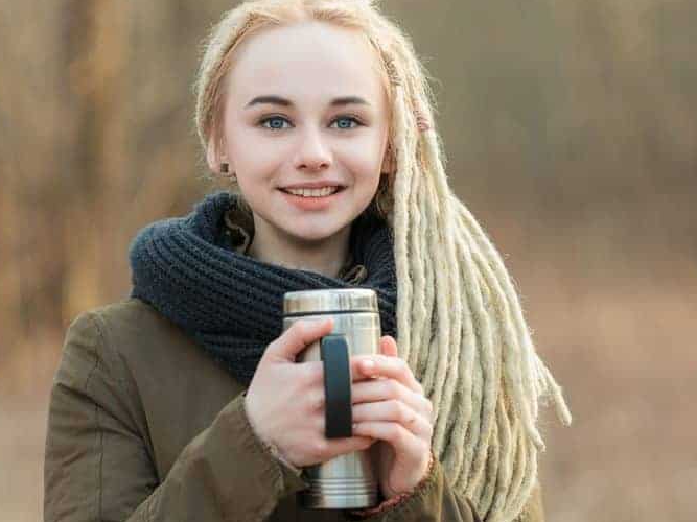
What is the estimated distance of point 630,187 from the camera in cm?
2142

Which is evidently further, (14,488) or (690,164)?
(690,164)

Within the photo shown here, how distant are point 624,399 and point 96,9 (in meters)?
5.52

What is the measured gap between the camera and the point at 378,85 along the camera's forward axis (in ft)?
7.07

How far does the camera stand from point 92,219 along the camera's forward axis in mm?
10695

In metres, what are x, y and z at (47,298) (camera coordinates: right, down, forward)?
(-2.77, 0.34, 11.67)

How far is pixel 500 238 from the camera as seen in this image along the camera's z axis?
2130 centimetres

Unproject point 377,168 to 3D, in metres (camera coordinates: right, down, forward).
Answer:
(0.05, -0.16, 2.15)

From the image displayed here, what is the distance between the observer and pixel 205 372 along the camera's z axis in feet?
6.83

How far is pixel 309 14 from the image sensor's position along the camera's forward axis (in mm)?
2147

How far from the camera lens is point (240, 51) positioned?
2.17 metres

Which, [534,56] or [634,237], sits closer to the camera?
[634,237]

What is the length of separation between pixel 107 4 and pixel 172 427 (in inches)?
340

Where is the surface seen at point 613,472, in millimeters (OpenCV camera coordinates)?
(1717, 1369, 8182)

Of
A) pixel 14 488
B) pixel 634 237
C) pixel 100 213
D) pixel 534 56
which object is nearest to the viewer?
pixel 14 488

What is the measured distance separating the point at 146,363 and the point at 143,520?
30 cm

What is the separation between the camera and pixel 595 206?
21.3 meters

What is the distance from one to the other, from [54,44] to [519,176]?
14.5 meters

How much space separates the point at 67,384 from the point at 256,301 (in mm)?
346

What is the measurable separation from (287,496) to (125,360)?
0.34 metres

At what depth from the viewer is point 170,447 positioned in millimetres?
2033

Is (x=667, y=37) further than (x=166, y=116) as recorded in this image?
Yes

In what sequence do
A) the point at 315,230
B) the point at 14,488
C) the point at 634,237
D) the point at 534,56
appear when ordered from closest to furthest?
the point at 315,230 → the point at 14,488 → the point at 634,237 → the point at 534,56
